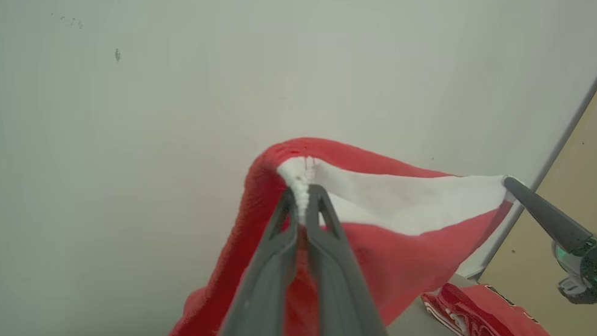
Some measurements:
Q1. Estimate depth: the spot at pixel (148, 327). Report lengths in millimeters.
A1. 383 millimeters.

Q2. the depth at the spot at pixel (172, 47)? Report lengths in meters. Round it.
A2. 0.29 meters.

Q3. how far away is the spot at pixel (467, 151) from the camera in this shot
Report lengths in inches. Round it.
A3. 26 inches.

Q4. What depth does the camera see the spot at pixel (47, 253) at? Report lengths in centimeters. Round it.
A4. 28 centimeters.

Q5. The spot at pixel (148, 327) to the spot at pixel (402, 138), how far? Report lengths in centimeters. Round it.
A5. 51 centimeters.

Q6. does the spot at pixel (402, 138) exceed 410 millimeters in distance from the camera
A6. Yes.

